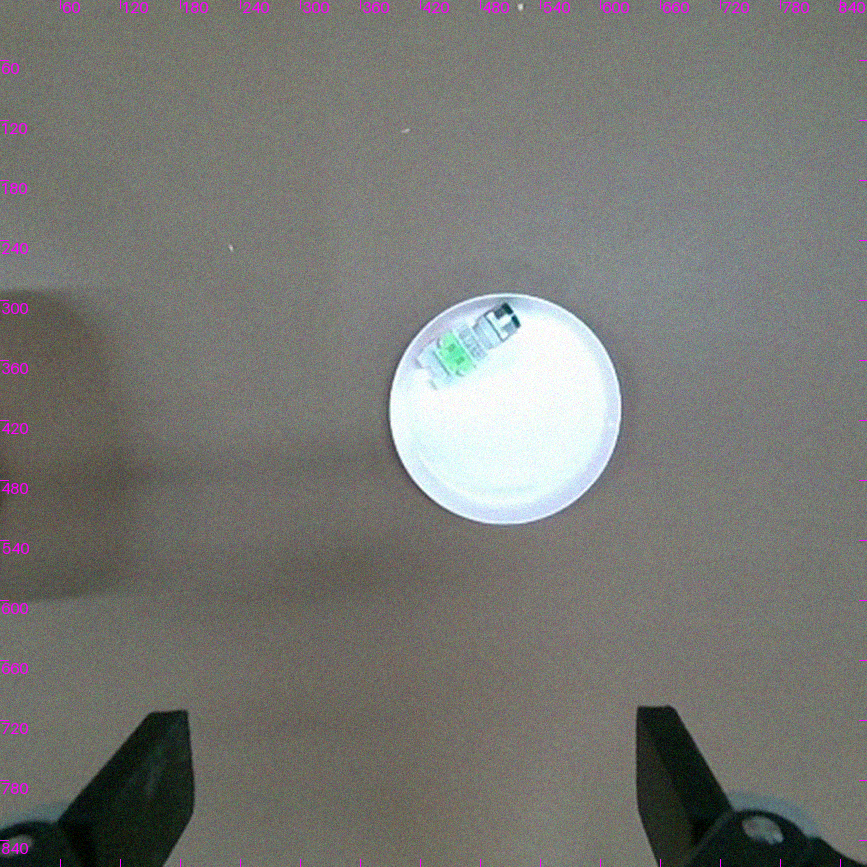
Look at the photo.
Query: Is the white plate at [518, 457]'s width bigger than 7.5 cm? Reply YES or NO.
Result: YES
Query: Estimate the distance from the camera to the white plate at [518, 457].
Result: 62.4 cm.
